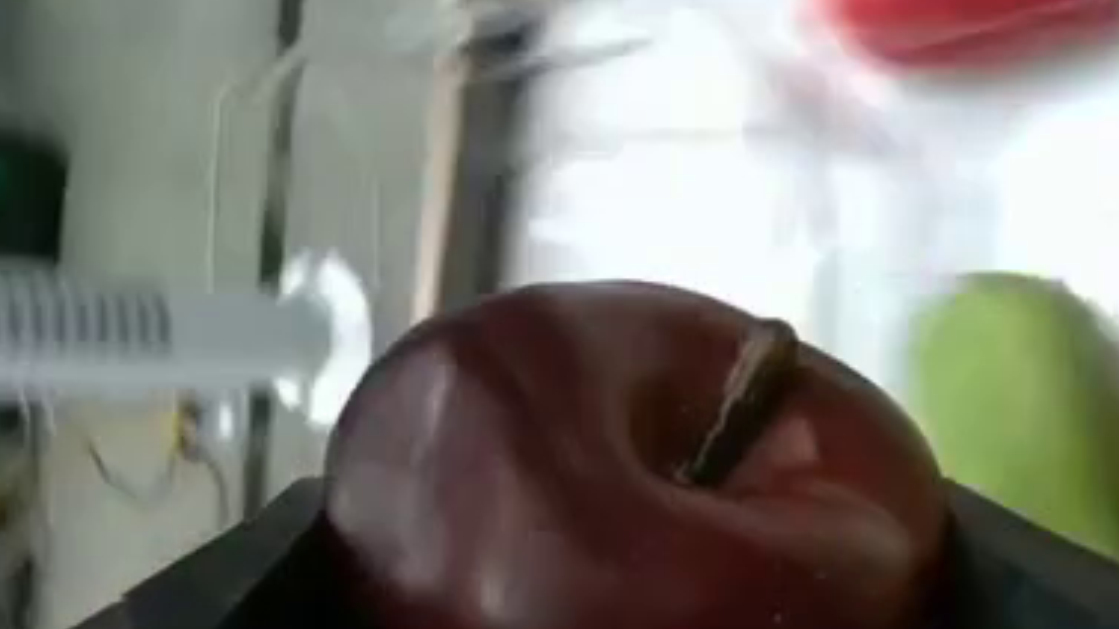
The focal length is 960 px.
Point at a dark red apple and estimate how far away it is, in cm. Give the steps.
Pixel: (636, 496)
Edge pixels: (354, 584), (939, 584)
Size in the image = 939 - 354 = 585 px
Real size: about 5.4 cm
Depth = focal length * real size / size in the image = 960 * 5.4 / 585 = 8.9 cm
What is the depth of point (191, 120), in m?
2.109
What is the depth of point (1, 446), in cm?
276.4
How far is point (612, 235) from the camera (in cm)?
33.7
